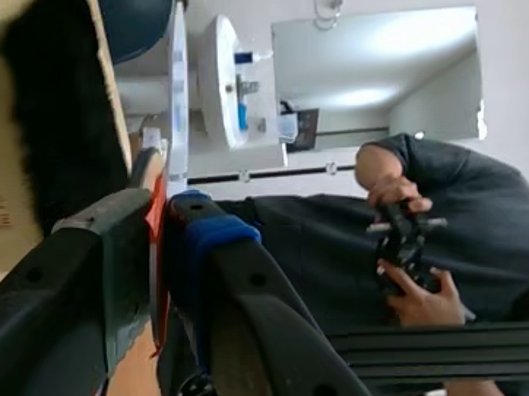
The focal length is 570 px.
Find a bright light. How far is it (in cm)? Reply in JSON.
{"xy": [417, 32], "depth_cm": 289.5}
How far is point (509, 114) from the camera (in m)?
2.698
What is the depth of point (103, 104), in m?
0.228
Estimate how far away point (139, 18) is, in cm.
65.6
